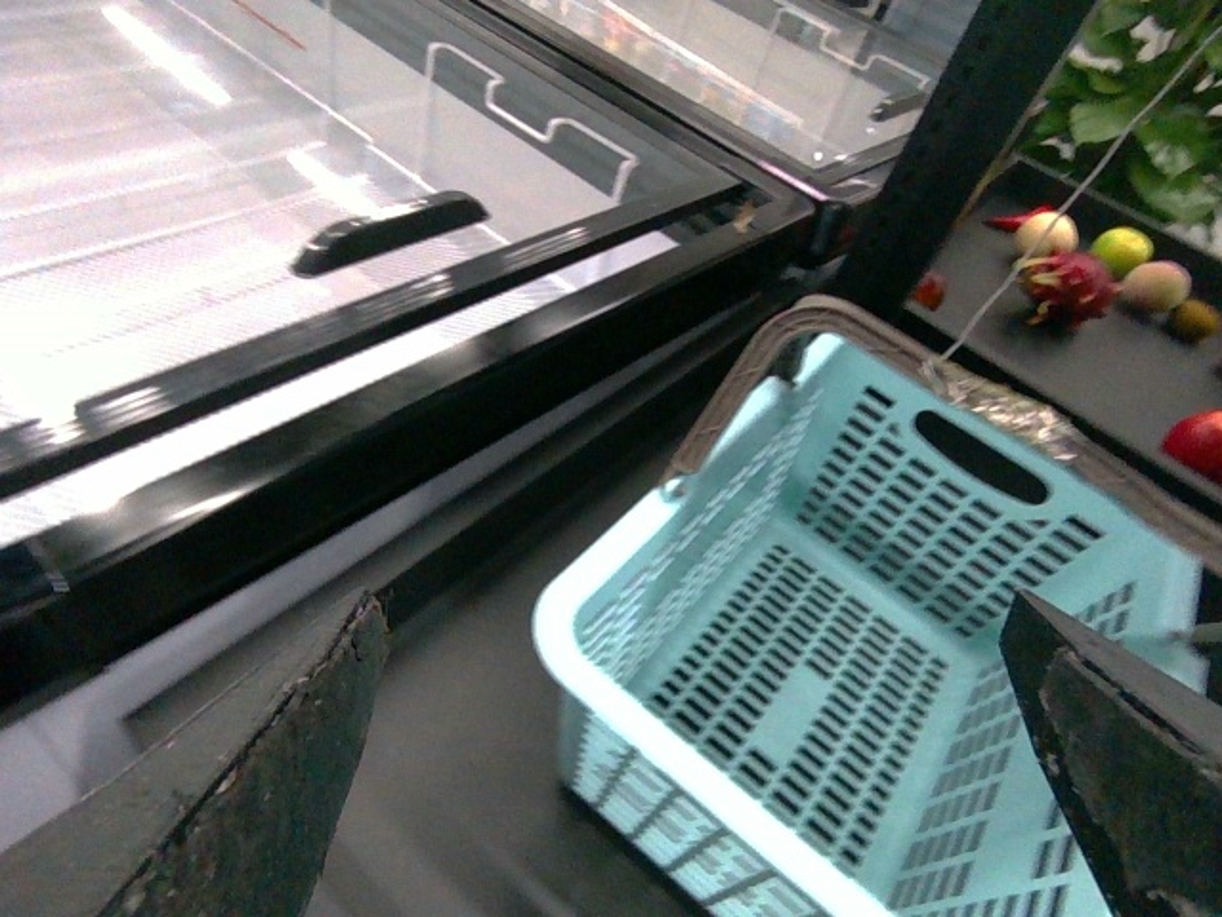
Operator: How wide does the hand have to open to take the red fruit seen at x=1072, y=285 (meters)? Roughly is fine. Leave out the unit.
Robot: 0.11
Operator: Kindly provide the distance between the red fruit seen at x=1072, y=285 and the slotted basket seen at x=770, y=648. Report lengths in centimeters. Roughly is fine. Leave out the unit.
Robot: 79
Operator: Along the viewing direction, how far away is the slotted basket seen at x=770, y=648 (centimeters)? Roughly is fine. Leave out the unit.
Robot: 60
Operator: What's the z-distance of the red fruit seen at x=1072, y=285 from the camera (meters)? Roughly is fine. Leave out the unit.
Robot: 1.05
